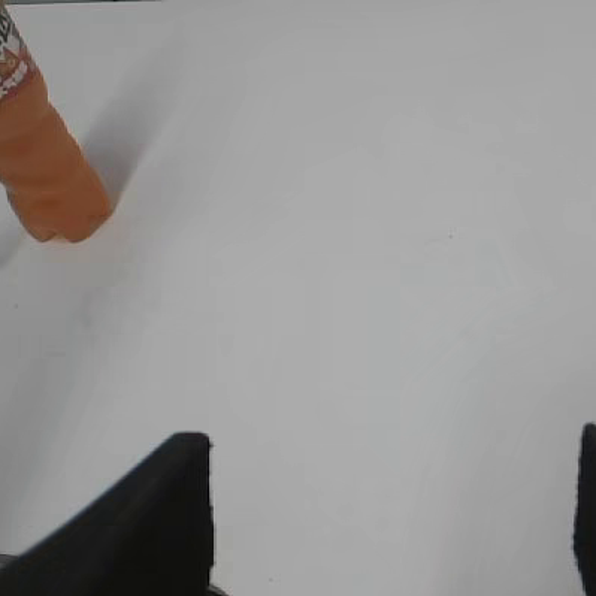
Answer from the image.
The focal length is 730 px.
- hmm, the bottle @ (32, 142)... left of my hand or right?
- I'd say left.
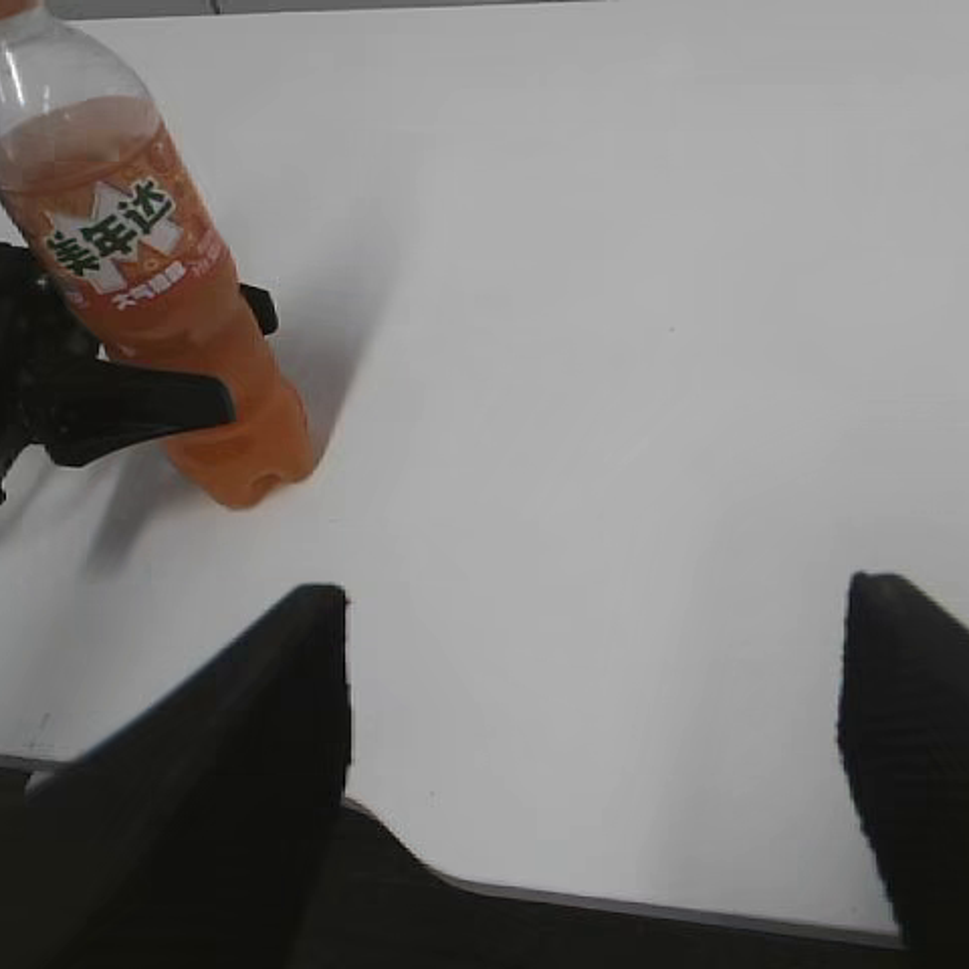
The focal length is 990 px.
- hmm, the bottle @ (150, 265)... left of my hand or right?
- I'd say left.
